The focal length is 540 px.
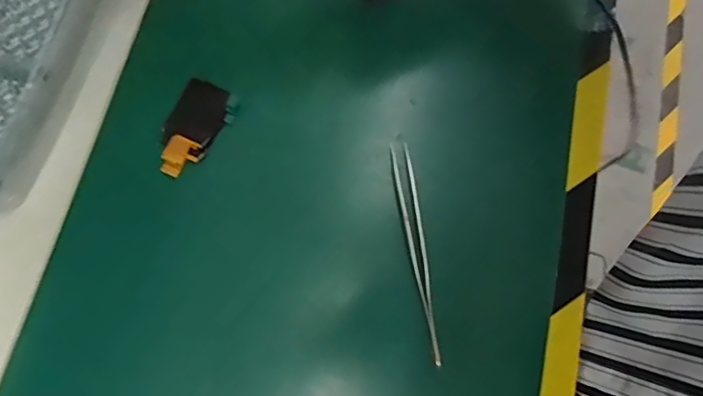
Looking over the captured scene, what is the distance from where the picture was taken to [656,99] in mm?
1155

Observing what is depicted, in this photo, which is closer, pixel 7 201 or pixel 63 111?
pixel 7 201

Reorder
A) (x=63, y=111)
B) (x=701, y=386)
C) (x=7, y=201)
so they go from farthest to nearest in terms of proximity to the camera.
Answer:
(x=63, y=111) → (x=7, y=201) → (x=701, y=386)

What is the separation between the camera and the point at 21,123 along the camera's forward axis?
0.313m

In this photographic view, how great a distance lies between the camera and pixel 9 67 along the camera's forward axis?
1.067 feet

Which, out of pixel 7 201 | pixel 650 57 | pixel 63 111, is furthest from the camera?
pixel 650 57

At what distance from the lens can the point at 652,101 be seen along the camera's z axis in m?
1.149

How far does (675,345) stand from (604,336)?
5.4 cm

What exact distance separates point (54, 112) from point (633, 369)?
386 millimetres

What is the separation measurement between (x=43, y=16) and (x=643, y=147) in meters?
1.135

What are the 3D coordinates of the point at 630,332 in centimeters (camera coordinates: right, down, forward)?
(17.5, 8.5, 34.0)

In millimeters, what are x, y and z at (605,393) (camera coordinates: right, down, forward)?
(160, 123, 341)

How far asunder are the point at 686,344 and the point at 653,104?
1.006m

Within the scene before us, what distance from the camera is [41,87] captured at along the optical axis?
319mm

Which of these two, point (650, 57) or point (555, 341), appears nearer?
point (555, 341)

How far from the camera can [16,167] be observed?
311 mm

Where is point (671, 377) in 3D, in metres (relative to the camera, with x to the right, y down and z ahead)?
(0.176, 0.098, 0.299)

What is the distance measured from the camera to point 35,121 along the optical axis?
0.320 meters

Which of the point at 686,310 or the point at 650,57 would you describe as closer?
the point at 686,310

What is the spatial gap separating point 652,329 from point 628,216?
2.818ft

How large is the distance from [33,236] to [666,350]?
378 millimetres

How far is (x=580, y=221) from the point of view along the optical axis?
326mm

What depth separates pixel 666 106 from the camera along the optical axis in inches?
47.31
